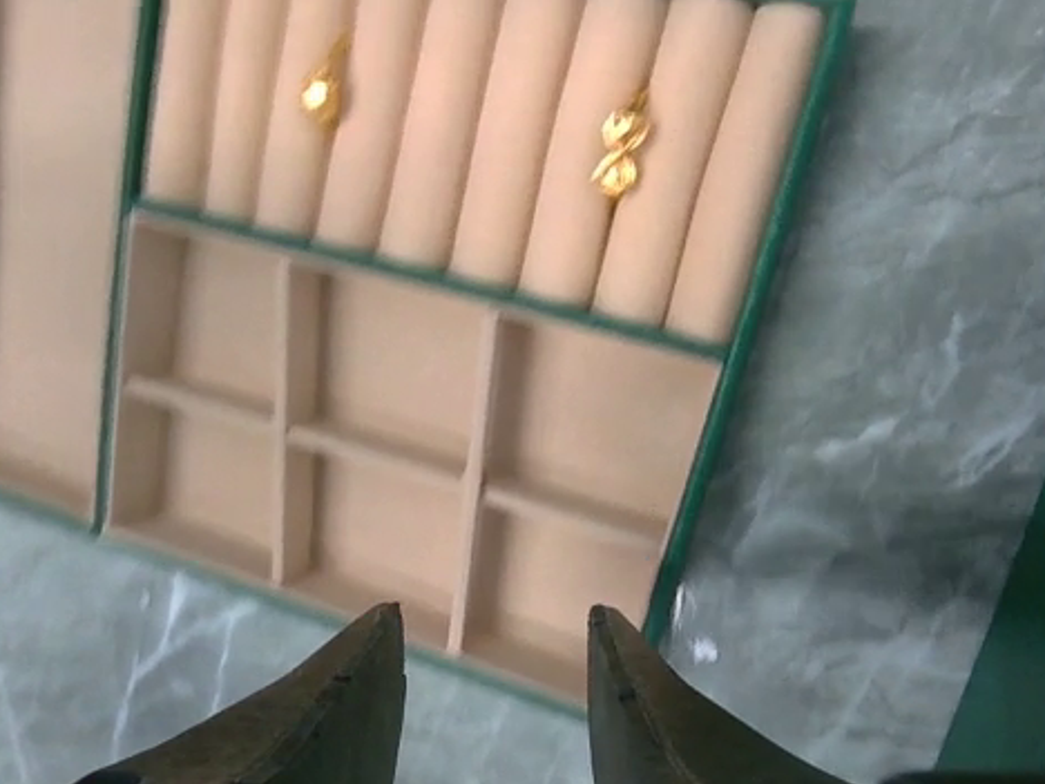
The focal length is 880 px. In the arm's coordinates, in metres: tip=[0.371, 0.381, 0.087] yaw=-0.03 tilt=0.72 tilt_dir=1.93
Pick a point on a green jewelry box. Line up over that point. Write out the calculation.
Green jewelry box: at (336, 429)
Going straight down, the gripper lands at: (590, 541)
Offset right in the picture ~ -0.063 m
Offset up in the picture ~ 0.025 m
Picture right, in the arm's axes = (cos(yaw), sin(yaw)) = (cos(-0.03), sin(-0.03)) = (1.000, -0.030)
Picture up, in the arm's axes = (-sin(yaw), cos(yaw)) = (0.030, 1.000)
Move = offset right * picture right + offset up * picture up = -0.063 * (1.000, -0.030) + 0.025 * (0.030, 1.000) = (-0.062, 0.027) m
Goal = tip + move = (0.371, 0.381) + (-0.062, 0.027) = (0.309, 0.408) m
Length of the move = sqrt((-0.062)**2 + 0.027**2) = 0.068 m
Lined up to begin with (within 0.02 m)? 0.068 >= 0.02, so no
